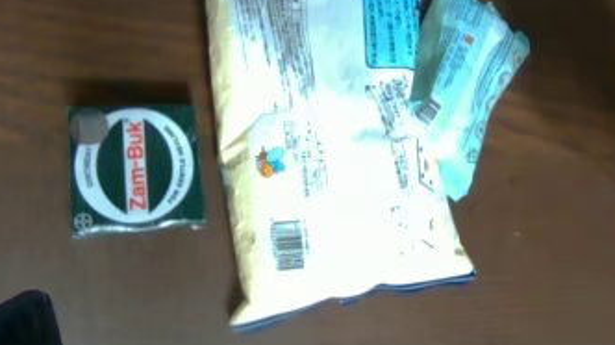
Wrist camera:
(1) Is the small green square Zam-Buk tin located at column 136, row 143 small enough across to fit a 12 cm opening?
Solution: Yes
